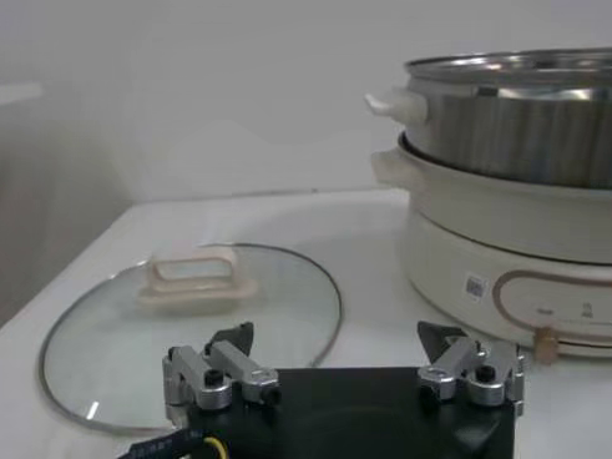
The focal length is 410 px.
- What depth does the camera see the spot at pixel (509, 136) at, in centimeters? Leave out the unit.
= 27.5
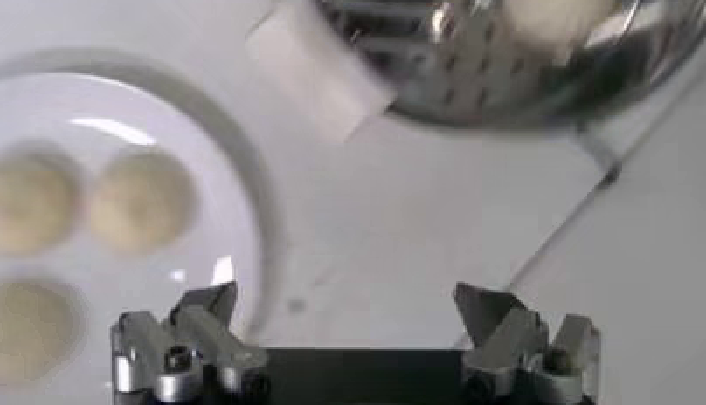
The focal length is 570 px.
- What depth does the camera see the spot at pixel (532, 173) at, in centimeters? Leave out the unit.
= 54.7
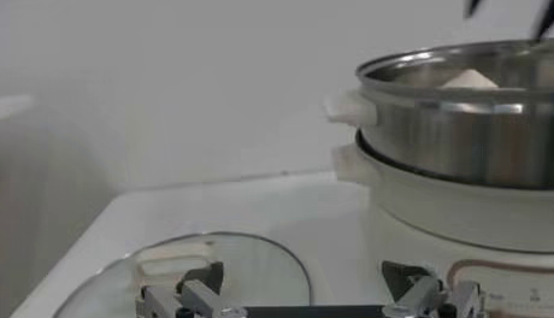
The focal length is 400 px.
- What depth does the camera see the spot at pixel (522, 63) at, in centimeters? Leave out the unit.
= 47.1
